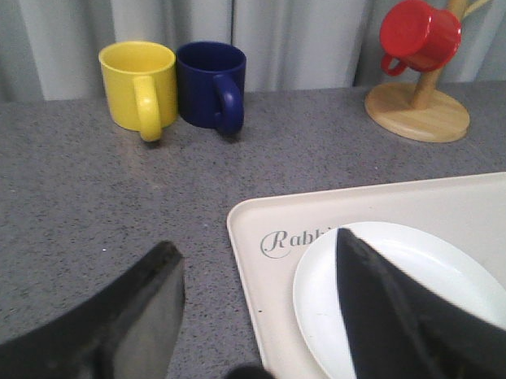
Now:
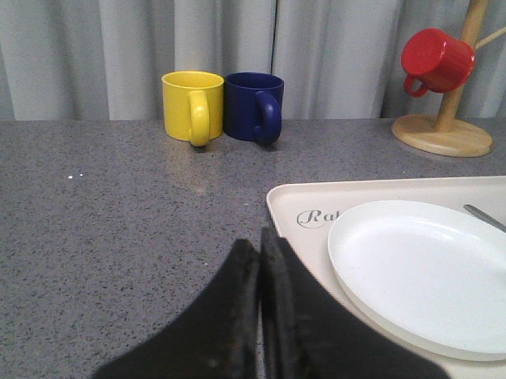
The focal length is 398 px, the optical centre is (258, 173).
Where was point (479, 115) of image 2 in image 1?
[459, 77]
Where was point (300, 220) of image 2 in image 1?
[264, 247]
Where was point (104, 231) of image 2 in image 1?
[41, 279]
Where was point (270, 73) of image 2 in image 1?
[230, 41]
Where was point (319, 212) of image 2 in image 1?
[285, 234]
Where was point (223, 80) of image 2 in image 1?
[174, 58]
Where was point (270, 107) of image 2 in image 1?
[230, 96]
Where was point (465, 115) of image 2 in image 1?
[444, 80]
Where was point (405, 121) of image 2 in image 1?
[380, 94]
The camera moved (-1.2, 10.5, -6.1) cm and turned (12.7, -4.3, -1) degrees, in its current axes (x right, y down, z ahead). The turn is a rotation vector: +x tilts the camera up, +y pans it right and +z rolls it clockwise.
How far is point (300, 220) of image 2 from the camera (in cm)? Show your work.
Match in image 1: (264, 247)
Lens distortion: small
Corrected for the turn = (264, 247) rotated by (-12.7, 4.3, 1) degrees = (293, 345)
Shift in y = 345 - 220 = 125 px
Pixels from centre = 345 - 173 = 172 px
Depth = (focal length * move down - pixels from centre * move ahead) / shift = (398 * 10.5 - 172 * (-6.1)) / 125 = (4179 - (-1049.2)) / 125 = 5228.2 / 125 = 41.8 cm
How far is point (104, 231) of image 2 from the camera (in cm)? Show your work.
Match in image 1: (41, 279)
Lens distortion: small
Corrected for the turn = (41, 279) rotated by (-12.7, 4.3, 1) degrees = (59, 371)
Shift in y = 371 - 231 = 140 px
Pixels from centre = 371 - 173 = 198 px
Depth = (focal length * move down - pixels from centre * move ahead) / shift = (398 * 10.5 - 198 * (-6.1)) / 140 = (4179 - (-1207.8)) / 140 = 5386.8 / 140 = 38.5 cm
